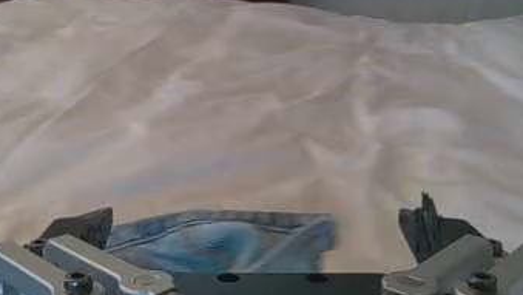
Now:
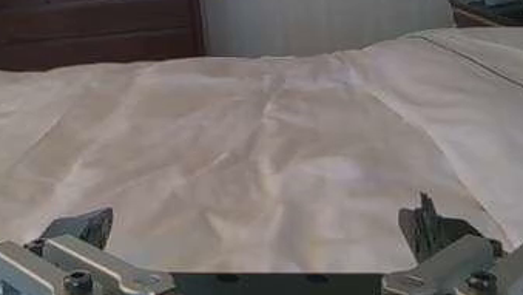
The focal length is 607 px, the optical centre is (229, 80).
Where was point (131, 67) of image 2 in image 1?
[226, 3]
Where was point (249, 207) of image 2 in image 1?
[343, 140]
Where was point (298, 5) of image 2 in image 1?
out of view
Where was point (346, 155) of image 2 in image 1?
[445, 110]
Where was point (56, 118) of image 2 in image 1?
[154, 33]
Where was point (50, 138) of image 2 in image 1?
[149, 49]
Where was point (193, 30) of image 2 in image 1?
out of view
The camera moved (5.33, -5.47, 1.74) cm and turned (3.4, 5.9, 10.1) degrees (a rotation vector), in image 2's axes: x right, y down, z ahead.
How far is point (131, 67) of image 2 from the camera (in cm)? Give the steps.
Match in image 1: (226, 3)
Lens distortion: small
Without the rotation = (226, 3) rotated by (-3.4, -5.9, -10.1) degrees = (153, 46)
Parallax in x = 153 − 131 = 22 px
Pixels from centre = 153 − 229 = -76 px
Depth = (focal length × move right − pixels from centre × move ahead) ÷ parallax = (607 × 5.33 − (-76) × 1.74) ÷ 22 = (3235.31 − (-132.24)) ÷ 22 = 3367.55 ÷ 22 = 153.1 cm
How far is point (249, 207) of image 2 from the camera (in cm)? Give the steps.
Match in image 1: (343, 140)
Lens distortion: small
Without the rotation = (343, 140) rotated by (-3.4, -5.9, -10.1) degrees = (292, 160)
Parallax in y = 160 − 207 = -47 px
Pixels from centre = 160 − 80 = 80 px
Depth = (focal length × move down − pixels from centre × move ahead) ÷ parallax = (607 × (-5.47) − 80 × 1.74) ÷ (-47) = (-3320.29 − 139.2) ÷ (-47) = -3459.49 ÷ (-47) = 73.6 cm
